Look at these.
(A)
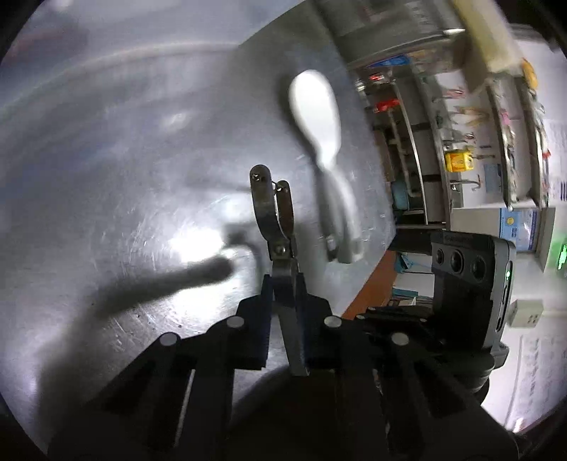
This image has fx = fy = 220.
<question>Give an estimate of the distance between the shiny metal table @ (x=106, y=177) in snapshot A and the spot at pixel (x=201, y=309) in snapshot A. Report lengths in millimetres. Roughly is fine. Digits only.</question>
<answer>106</answer>
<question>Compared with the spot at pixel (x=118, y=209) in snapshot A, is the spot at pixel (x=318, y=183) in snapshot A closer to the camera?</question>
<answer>No.</answer>
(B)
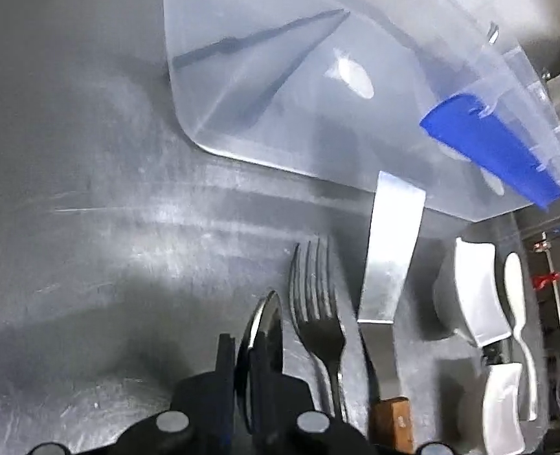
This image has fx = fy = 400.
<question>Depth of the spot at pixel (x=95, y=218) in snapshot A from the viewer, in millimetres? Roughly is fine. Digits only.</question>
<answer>92</answer>
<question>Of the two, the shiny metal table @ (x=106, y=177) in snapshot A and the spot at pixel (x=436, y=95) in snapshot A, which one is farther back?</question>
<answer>spot at pixel (x=436, y=95) in snapshot A</answer>
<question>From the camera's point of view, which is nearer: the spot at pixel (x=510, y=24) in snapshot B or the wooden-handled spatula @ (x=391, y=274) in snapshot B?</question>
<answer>wooden-handled spatula @ (x=391, y=274) in snapshot B</answer>
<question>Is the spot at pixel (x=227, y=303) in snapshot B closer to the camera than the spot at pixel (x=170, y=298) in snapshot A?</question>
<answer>No.</answer>
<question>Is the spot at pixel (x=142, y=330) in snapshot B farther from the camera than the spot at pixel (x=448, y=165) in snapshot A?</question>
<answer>No.</answer>
